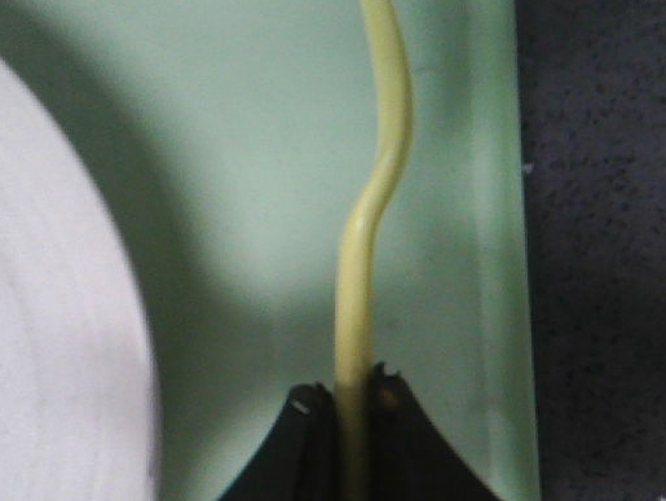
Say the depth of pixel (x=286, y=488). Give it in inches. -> 3.1
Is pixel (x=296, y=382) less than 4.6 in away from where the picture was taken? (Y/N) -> N
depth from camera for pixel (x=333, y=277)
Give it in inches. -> 6.4
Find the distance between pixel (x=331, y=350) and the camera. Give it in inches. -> 6.4
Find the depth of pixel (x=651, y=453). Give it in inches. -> 6.3
